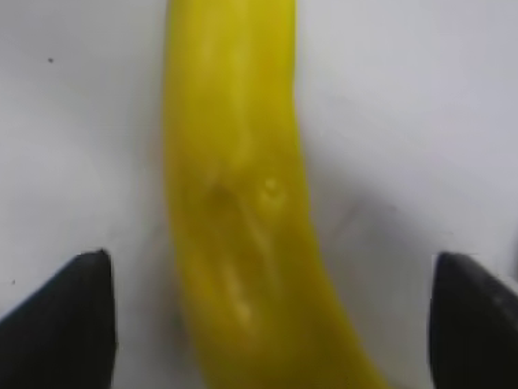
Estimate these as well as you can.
The approach-axis offset between the TCP and the banana near (230, 173) is 34 mm.
In the left-right direction, the banana near (230, 173) is displaced from the claw by 9 mm to the left.
Per the wrist feed, pointing the jaws at the banana near (230, 173) needs a move up.
